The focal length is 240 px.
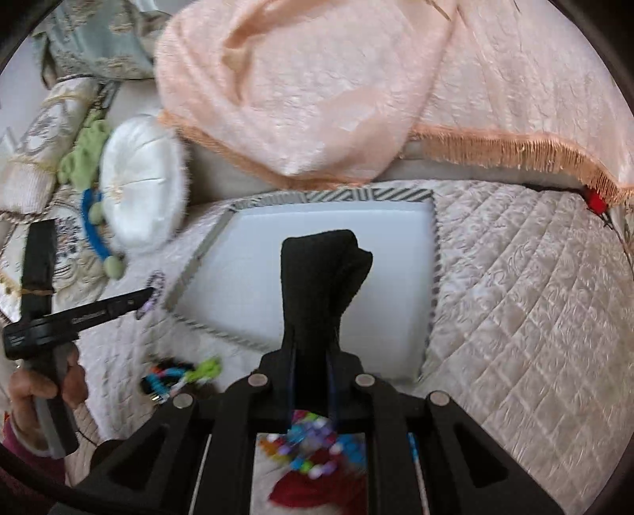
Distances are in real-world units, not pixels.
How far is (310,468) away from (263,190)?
1.645 feet

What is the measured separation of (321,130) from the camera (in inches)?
12.43

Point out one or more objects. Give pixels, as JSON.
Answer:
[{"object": "black fuzzy band", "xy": [321, 277]}]

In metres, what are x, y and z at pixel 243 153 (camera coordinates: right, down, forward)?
(-0.122, -0.226, 0.417)

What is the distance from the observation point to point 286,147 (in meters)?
0.357

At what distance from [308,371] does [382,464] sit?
0.063 m

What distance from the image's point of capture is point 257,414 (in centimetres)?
6.6

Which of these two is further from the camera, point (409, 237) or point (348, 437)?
point (409, 237)

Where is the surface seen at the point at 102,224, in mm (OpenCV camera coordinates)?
(-634, -146, 547)

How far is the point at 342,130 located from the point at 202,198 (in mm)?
453

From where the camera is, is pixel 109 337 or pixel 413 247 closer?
pixel 413 247

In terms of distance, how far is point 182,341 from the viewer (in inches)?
11.60

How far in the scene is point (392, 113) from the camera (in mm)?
252

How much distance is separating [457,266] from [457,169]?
177 mm

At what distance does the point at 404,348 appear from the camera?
194 mm

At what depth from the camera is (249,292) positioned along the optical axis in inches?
11.92

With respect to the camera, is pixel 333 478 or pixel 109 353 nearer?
pixel 333 478

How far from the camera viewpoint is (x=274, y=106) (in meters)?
0.344
